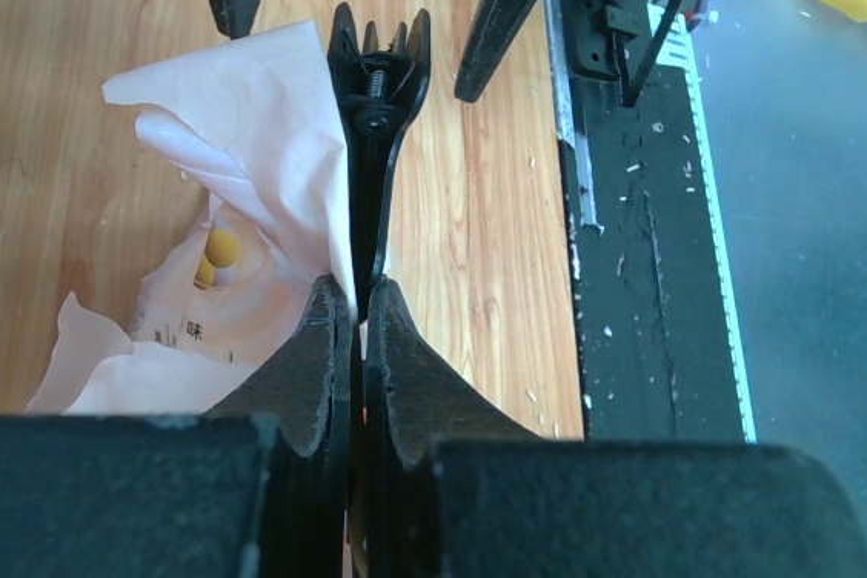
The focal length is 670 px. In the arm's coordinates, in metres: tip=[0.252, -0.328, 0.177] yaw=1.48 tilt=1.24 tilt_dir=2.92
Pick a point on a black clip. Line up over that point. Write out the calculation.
Black clip: at (378, 77)
Going straight down, the gripper lands at: (230, 366)
Offset right in the image ≈ 0.000 m
Offset up in the image ≈ 0.050 m
Image right, in the arm's axes = (cos(yaw), sin(yaw)) = (cos(1.48), sin(1.48)) = (0.091, 0.996)
Image up, in the arm's axes = (-sin(yaw), cos(yaw)) = (-0.996, 0.091)
Move = offset right × image right + offset up × image up = 0.000 × (0.091, 0.996) + 0.050 × (-0.996, 0.091) = (-0.050, 0.005) m
New position = tip + move = (0.252, -0.328) + (-0.050, 0.005) = (0.202, -0.323) m
Distance to move = √((-0.050)² + 0.005²) = 0.050 m
Lined up before moving (within 0.02 m)? 0.050 ≥ 0.02, so no
